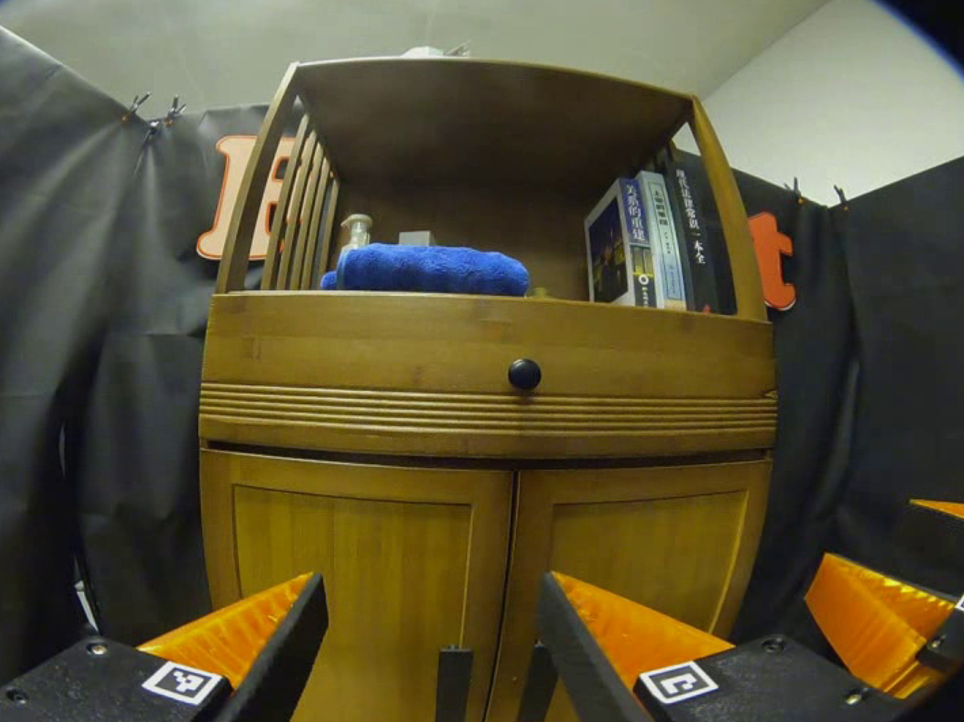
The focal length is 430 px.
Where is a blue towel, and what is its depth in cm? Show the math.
Pixel: (429, 268)
Endpoints: (338, 266), (527, 272)
Size in pixels = √((527 - 338)² + (272 - 266)²) = 189 px
Physical size ≈ 17.2 cm
Depth = focal length · physical size / size in pixels = 430 · 17.2 / 189 = 39.1 cm
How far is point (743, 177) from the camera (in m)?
0.605
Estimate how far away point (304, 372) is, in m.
0.330
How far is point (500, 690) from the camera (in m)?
0.318
